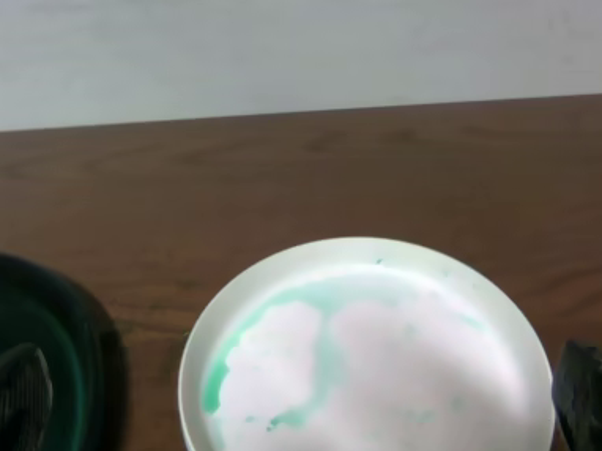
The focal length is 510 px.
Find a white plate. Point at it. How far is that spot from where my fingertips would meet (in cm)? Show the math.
Where the fingertips would meet: at (290, 387), depth ≈ 9.5 cm
White plate: at (367, 376), depth ≈ 28.0 cm
Forward = object depth − fingertip depth = 28.0 − 9.5 = 18.5 cm
Right of the fingertips ≈ 4.2 cm
Down from the fingertips ≈ 6.2 cm
Straight-line distance = √(forward² + right² + down²) = √(18.5² + 4.2² + 6.2²) = 20.0 cm
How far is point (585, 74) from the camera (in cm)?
59.0
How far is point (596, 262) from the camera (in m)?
0.359
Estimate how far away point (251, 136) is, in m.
0.590
